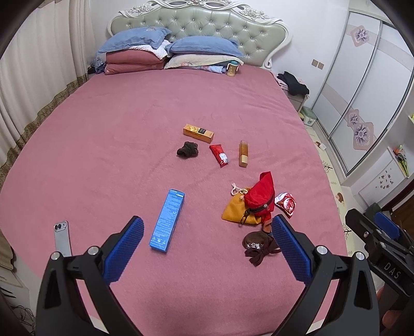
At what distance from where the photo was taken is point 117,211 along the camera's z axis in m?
0.433

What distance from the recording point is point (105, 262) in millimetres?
60

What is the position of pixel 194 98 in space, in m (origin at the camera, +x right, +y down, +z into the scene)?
(-0.076, -0.434, 0.864)

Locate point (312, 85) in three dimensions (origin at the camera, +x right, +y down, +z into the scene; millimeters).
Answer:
(1482, -1235, 1625)

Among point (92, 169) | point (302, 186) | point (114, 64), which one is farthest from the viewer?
point (114, 64)

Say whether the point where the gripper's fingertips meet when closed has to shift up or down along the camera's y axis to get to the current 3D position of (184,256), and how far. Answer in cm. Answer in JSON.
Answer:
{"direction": "down", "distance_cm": 19.1}

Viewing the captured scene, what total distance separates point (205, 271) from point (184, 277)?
0.059 metres

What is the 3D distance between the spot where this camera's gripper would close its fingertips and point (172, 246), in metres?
0.330

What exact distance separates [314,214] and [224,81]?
110.3 cm

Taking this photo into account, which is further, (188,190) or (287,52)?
(287,52)

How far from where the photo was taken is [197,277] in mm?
355

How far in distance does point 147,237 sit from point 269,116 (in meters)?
0.866

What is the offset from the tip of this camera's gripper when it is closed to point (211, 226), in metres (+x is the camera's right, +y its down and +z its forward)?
(0.011, 0.122, 0.316)

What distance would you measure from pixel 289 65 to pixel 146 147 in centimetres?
202.0

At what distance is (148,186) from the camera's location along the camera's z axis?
499 millimetres

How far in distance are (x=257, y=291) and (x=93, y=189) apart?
0.623m

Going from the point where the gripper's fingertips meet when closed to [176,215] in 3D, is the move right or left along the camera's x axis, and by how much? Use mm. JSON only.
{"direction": "left", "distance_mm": 84}

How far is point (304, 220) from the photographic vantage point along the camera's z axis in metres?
0.483

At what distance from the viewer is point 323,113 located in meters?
1.654

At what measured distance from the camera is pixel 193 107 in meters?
0.801

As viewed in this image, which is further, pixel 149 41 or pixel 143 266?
pixel 149 41

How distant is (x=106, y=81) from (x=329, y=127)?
2548mm

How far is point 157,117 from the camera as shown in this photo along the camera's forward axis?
2.379 feet

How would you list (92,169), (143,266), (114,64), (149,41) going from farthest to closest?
(114,64) → (149,41) → (92,169) → (143,266)

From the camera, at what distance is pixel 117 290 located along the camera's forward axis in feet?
0.956

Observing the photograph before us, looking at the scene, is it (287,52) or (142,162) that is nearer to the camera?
(142,162)

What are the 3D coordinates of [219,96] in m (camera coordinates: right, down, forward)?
(0.076, -0.482, 0.918)
